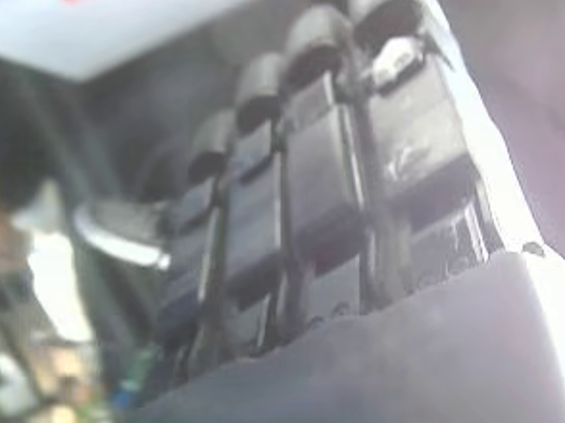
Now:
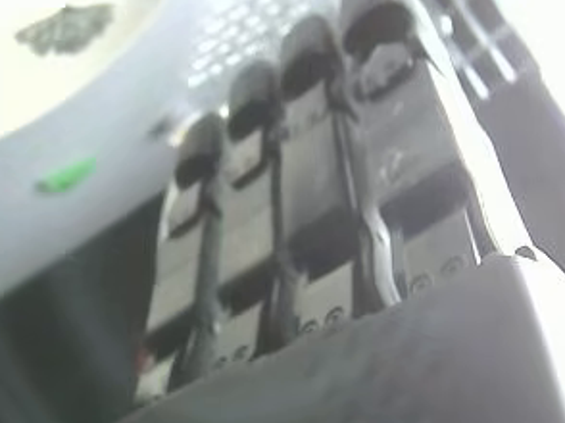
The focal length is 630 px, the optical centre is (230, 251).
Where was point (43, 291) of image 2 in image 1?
[140, 76]
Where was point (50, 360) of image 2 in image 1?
[138, 149]
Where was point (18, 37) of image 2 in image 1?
out of view
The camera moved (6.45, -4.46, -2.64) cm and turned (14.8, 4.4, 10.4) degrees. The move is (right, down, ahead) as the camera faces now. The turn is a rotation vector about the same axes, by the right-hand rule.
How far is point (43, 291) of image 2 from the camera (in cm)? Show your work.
In image 1: (140, 76)
Lens distortion: small
Corrected for the turn = (140, 76) rotated by (-14.8, -4.4, -10.4) degrees = (79, 264)
Disparity in x = 79 − 43 = 36 px
Pixels from centre = 79 − 230 = -151 px
Depth = (focal length × move right − pixels from centre × move ahead) / disparity = (630 × 6.45 − (-151) × (-2.64)) / 36 = (4063.5 − 398.64) / 36 = 3664.86 / 36 = 101.8 cm
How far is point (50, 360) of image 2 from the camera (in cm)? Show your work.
In image 1: (138, 149)
Lens distortion: small
Corrected for the turn = (138, 149) rotated by (-14.8, -4.4, -10.4) degrees = (86, 335)
Disparity in x = 86 − 50 = 36 px
Pixels from centre = 86 − 230 = -144 px
Depth = (focal length × move right − pixels from centre × move ahead) / disparity = (630 × 6.45 − (-144) × (-2.64)) / 36 = (4063.5 − 380.16) / 36 = 3683.34 / 36 = 102.3 cm
